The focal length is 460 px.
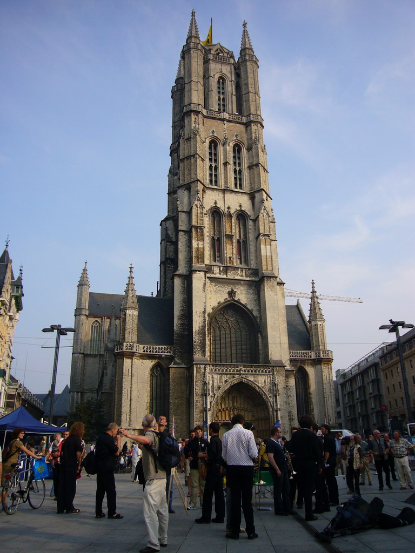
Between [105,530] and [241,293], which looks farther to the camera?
[241,293]

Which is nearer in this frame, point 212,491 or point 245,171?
point 212,491

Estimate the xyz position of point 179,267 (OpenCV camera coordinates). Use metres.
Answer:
(-1.95, -0.62, 32.44)

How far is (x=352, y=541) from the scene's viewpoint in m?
5.92

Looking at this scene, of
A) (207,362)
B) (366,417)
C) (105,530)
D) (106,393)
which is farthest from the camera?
(366,417)

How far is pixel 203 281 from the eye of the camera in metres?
31.3

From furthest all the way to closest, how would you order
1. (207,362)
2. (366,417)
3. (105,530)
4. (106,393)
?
(366,417)
(106,393)
(207,362)
(105,530)

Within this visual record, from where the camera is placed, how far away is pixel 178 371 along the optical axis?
98.2 feet

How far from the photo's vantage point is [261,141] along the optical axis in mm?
37594

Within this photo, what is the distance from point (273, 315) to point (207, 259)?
6.09 m

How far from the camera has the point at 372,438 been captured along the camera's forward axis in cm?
1320

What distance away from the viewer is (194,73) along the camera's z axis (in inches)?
1508

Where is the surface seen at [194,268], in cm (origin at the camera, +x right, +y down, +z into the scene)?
(-89, -56, 3119)

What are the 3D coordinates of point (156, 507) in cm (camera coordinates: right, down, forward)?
(-66, 300, 603)

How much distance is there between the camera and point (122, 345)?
30281 mm

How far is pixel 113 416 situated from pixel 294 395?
39.1ft

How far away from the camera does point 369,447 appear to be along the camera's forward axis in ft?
43.5

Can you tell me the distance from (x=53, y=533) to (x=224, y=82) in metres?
39.7

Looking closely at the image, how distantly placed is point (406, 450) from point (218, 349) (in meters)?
20.0

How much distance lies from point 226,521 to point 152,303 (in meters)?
27.0

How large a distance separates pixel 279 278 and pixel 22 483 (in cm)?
2365

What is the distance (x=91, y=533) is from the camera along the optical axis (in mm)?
6750

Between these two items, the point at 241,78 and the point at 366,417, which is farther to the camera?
the point at 366,417
